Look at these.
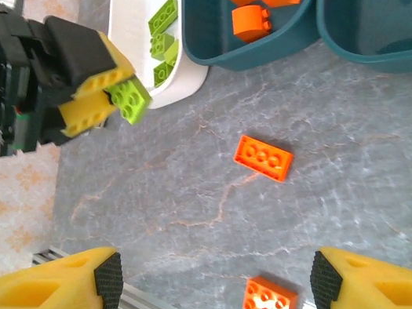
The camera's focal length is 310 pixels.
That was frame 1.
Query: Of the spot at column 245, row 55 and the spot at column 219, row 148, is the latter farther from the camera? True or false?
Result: true
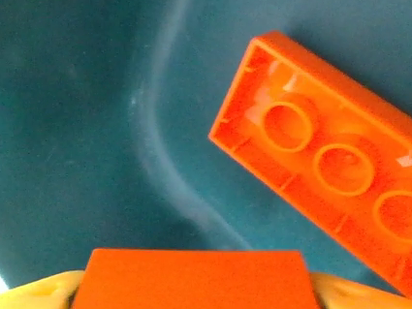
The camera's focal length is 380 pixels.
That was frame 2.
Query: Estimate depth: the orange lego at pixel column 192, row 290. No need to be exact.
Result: 7 centimetres
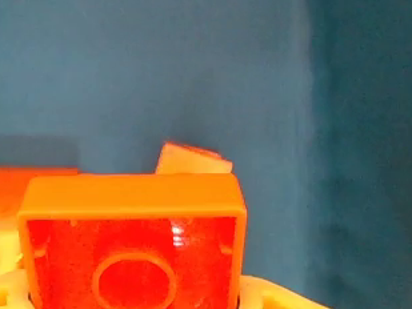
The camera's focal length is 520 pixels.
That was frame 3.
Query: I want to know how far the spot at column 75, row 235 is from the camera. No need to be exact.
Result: 7 centimetres
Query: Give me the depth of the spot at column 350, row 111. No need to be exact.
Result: 16 centimetres
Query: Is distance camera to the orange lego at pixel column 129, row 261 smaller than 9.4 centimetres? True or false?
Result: true
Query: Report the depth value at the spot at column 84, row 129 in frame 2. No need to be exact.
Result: 11 centimetres
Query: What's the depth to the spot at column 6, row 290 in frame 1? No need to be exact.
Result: 7 centimetres
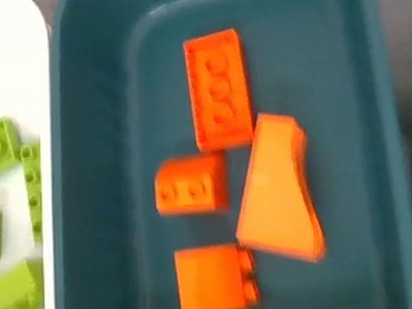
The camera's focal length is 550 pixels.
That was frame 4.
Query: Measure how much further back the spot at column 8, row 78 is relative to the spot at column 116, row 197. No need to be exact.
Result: 5 centimetres
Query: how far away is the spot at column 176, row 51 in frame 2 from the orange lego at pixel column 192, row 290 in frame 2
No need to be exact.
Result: 7 centimetres
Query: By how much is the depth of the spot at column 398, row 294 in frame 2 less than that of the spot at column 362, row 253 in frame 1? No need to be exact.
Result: 16 centimetres
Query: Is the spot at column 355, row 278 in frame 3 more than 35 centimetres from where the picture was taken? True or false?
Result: false
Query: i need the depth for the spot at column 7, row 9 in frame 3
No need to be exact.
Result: 17 centimetres
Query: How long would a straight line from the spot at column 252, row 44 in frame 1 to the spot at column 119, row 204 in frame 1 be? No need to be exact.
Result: 36 centimetres
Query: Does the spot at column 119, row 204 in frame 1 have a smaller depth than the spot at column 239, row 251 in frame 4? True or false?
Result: false
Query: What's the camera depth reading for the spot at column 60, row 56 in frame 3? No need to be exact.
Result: 17 centimetres
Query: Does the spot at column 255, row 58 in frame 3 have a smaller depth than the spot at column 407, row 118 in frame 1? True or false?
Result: true
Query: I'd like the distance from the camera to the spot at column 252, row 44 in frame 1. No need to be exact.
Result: 29 centimetres
